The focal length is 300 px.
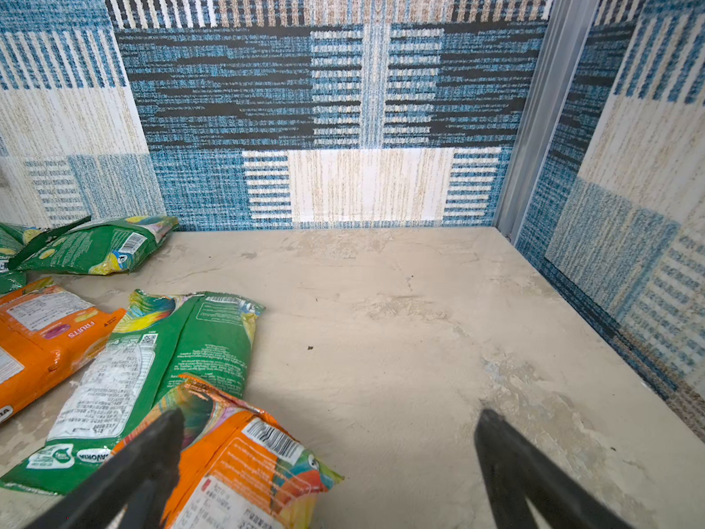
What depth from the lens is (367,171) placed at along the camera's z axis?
1.551ft

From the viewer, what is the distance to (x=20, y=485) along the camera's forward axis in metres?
0.167

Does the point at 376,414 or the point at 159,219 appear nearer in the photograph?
the point at 376,414

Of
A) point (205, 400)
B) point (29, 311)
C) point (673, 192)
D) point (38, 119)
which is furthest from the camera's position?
point (38, 119)

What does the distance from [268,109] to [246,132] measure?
45 mm

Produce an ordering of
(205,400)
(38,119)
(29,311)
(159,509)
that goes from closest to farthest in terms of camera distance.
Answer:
1. (159,509)
2. (205,400)
3. (29,311)
4. (38,119)

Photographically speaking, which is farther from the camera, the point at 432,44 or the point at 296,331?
the point at 432,44

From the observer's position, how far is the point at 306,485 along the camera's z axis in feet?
0.465

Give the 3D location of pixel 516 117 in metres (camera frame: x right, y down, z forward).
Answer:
(0.233, -0.199, 0.448)

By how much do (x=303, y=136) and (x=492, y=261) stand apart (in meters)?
0.312

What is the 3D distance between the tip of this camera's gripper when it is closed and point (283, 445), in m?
0.081

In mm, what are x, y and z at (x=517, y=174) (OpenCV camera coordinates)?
(242, -126, 461)

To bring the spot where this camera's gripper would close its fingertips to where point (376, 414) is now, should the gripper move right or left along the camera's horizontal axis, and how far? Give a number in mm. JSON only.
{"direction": "right", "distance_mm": 26}

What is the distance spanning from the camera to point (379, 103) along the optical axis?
0.426 meters

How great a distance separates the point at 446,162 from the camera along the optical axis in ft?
1.552

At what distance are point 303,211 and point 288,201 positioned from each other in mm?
29

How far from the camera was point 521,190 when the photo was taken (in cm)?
47.0

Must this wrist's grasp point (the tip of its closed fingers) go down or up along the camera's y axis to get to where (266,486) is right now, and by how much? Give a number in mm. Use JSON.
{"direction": "down", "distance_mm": 49}

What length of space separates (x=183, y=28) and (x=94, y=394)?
1.326ft

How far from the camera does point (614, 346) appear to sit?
13.78 inches

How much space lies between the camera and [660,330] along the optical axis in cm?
30.5

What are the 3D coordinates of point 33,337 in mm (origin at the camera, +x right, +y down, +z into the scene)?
(-274, 58, 234)

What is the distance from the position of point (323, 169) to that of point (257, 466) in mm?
396

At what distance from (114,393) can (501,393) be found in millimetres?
294

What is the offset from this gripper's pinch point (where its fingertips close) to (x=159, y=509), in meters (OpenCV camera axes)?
(-0.045, 0.014, -0.015)

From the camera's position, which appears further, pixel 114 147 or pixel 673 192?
pixel 114 147

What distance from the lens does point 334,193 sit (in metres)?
0.485
